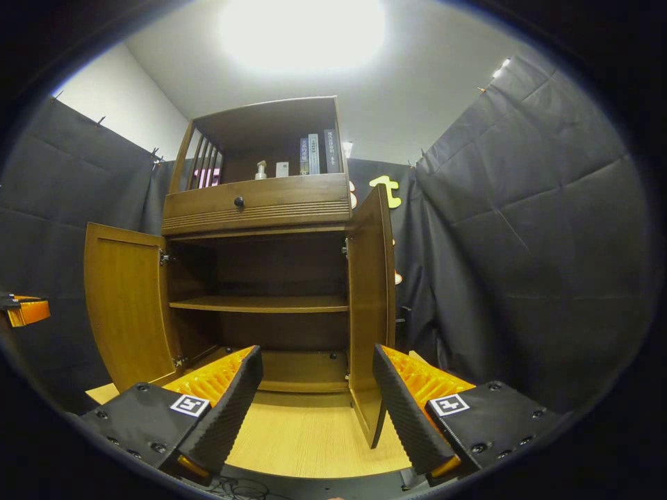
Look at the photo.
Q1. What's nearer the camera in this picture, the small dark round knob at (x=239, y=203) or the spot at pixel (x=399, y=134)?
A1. small dark round knob at (x=239, y=203)

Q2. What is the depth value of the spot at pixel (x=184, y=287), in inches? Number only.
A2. 24

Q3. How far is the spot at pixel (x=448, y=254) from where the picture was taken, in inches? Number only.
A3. 43

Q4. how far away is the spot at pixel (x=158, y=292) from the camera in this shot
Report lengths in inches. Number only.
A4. 19

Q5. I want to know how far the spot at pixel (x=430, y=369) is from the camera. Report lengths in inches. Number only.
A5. 4

